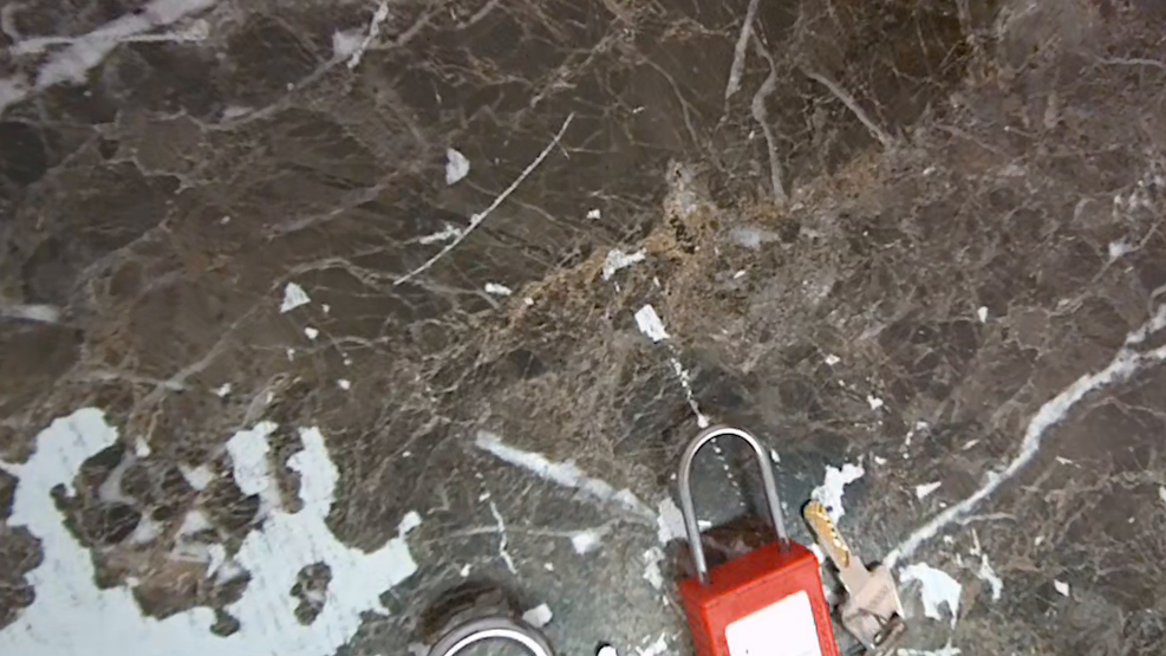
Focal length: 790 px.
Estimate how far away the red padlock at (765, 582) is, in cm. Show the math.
Real size ≈ 4.1 cm
Endpoints: (683, 603), (819, 569)
Size in pixels = √((819 − 683)² + (603 − 569)²) = 140 px
Depth = focal length × real size / size in pixels = 790 × 4.1 / 140 = 23.1 cm
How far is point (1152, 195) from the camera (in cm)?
30.7
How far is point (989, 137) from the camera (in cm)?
27.9
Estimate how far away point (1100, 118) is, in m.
0.30
